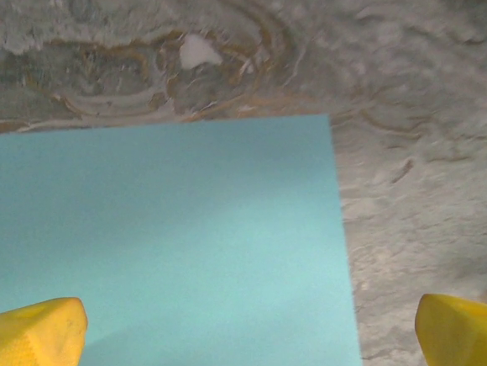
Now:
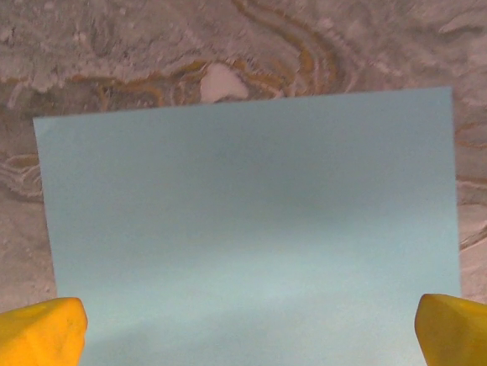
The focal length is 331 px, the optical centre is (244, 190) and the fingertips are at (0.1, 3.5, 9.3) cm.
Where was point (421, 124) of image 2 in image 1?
[353, 87]
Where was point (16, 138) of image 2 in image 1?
out of view
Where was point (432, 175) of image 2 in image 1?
[366, 126]
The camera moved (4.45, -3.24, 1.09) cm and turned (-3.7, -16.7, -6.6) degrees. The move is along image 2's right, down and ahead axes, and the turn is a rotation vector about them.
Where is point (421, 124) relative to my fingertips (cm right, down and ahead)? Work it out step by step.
Same point in image 1: (353, 87)
Lens distortion: small
With the camera's turn undone = (353, 87) rotated by (3.7, 16.7, 6.6) degrees = (495, 66)
Disparity in x = 495 − 421 = 74 px
Pixels from centre = 495 − 244 = 251 px
Depth = (focal length × move right − pixels from centre × move ahead) / disparity = (331 × 4.45 − 251 × 1.09) / 74 = (1472.95 − 273.59) / 74 = 1199.36 / 74 = 16.2 cm
Right of the camera = (x − centre x) × depth / focal length = (421 − 244) × 16.2 / 331 = 8.7 cm
Down from the camera = (y − centre y) × depth / focal length = (124 − 190) × 16.2 / 331 = -3.2 cm
From the fingertips = (right, down, depth) − fingertips = (8.7, -3.2, 16.2) − (0.1, 3.5, 9.3) = (8.6, -6.7, 6.9) cm
Between the fingers? no
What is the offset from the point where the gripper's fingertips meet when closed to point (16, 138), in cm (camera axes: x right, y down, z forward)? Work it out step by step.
Same point in image 1: out of view, so can't triangulate
Depth by eye ≈ 14.6 cm
Right of the camera = (x − centre x) × depth / focal length = (16 − 244) × 14.6 / 331 = -10.1 cm
Down from the camera = (y − centre y) × depth / focal length = (138 − 190) × 14.6 / 331 = -2.3 cm
From the fingertips = (right, down, depth) − fingertips = (-10.1, -2.3, 14.6) − (0.1, 3.5, 9.3) = (-10.2, -5.8, 5.3) cm
Between the fingers? no
